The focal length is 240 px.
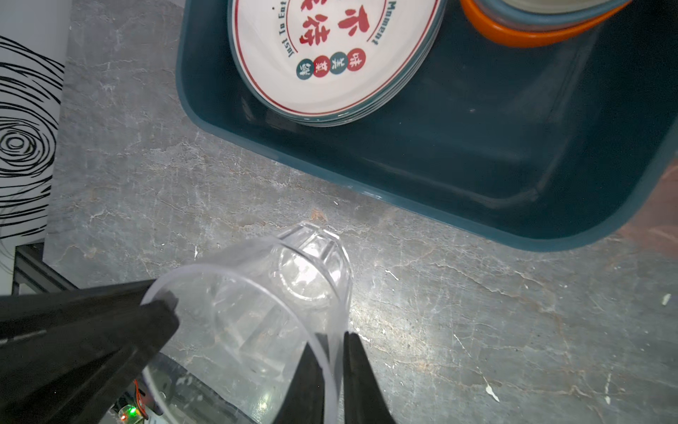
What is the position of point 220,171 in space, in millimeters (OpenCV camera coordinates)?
(-142, -46, 301)

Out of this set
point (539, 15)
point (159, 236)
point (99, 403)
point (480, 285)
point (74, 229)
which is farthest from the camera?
point (74, 229)

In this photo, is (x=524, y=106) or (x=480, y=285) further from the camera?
(x=480, y=285)

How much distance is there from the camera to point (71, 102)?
15.01 inches

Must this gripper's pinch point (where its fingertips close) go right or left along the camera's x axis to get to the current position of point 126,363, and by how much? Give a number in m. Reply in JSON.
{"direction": "left", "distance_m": 0.074}

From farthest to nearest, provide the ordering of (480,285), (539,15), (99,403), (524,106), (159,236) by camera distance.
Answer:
1. (159,236)
2. (480,285)
3. (524,106)
4. (539,15)
5. (99,403)

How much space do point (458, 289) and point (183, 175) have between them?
1.160ft

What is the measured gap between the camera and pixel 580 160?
177 millimetres

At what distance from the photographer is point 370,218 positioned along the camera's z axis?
24.7cm

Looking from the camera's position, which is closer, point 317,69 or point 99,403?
point 99,403

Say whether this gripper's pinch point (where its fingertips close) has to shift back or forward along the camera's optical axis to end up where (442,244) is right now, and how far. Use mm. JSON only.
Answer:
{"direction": "forward", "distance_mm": 134}

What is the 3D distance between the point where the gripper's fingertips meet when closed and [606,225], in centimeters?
16.8

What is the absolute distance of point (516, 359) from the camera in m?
0.216

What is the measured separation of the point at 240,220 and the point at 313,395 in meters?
0.261

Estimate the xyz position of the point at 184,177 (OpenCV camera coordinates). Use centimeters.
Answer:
(-19.9, -4.1, 32.0)

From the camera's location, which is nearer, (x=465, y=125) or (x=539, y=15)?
(x=539, y=15)

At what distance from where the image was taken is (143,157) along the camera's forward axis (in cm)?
34.0

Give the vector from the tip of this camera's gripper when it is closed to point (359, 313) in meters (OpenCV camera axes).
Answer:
(0.032, 0.054, 0.163)

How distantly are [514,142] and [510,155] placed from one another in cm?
1.0

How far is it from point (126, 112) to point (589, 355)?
0.591 metres

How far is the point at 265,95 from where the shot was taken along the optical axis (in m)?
0.223

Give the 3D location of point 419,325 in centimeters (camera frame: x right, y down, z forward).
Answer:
(9.0, 11.0, 24.0)

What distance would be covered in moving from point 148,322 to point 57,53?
1.814 ft

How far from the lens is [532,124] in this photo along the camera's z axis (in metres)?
0.196

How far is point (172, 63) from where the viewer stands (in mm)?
312

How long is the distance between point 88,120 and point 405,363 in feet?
1.819

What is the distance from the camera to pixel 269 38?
234 millimetres
